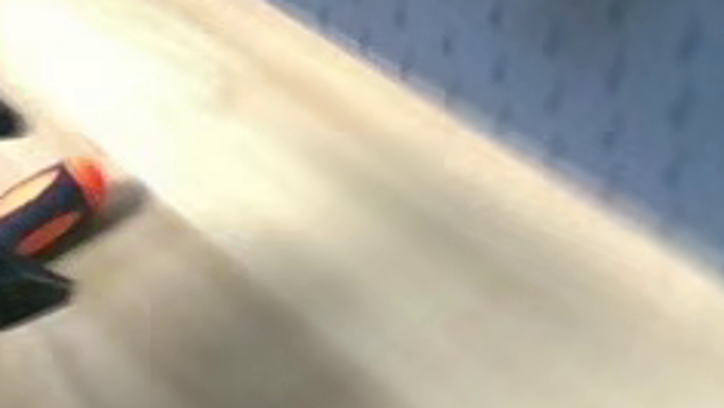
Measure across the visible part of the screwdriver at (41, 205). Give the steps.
Physical size ≈ 3.0 cm
Edges: (22, 178), (68, 243)
Size in the image = sqrt((68 - 22)^2 + (243 - 178)^2) = 80 px
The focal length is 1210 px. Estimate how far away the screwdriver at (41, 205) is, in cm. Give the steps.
Depth = focal length * physical size / size in the image = 1210 * 3.0 / 80 = 45.4 cm
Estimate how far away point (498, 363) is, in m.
0.37
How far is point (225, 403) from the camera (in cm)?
38.2
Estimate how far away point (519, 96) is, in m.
0.41
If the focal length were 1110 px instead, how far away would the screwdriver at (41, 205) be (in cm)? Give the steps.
Depth = focal length * physical size / size in the image = 1110 * 3.0 / 80 = 41.6 cm
